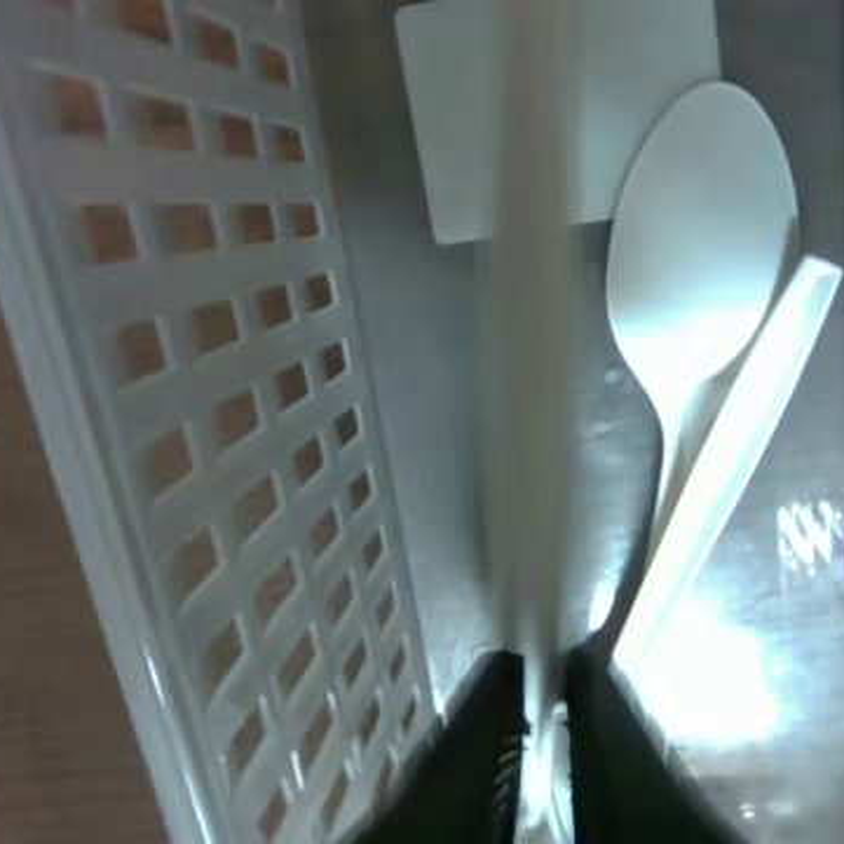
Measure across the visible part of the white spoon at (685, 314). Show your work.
Actual size ≈ 3.0 cm
Endpoints: (607, 288), (751, 336)
Apparent size = √((751 - 607)² + (336 - 288)²) = 152 px
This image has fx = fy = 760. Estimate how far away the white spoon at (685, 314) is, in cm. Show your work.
Distance from the camera = focal length · actual size / apparent size = 760 · 3.0 / 152 = 15.0 cm
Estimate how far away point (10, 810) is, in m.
0.203
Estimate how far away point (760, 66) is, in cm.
14.5
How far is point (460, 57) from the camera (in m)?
0.145
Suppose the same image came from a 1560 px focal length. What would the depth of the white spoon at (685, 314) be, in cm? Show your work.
Distance from the camera = focal length · actual size / apparent size = 1560 · 3.0 / 152 = 30.8 cm
